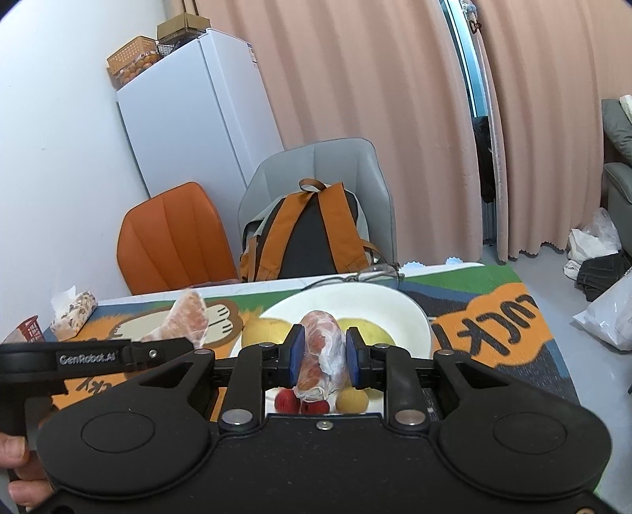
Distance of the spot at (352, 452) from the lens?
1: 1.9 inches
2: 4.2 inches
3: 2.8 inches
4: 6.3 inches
1: 1.9 inches
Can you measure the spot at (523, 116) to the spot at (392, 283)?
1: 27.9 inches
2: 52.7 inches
2: 52.7 inches
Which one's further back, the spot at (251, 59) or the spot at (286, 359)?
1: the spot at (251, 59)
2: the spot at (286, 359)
1: the spot at (251, 59)
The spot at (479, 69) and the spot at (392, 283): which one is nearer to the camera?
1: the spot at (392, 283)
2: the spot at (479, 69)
1: the spot at (392, 283)
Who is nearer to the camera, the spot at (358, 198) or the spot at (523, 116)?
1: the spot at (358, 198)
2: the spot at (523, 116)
1: the spot at (358, 198)
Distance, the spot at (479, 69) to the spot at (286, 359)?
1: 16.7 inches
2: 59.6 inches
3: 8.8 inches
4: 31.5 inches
2: 59.6 inches
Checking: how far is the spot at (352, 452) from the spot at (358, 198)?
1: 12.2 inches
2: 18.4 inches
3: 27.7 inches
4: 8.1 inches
3: 27.7 inches
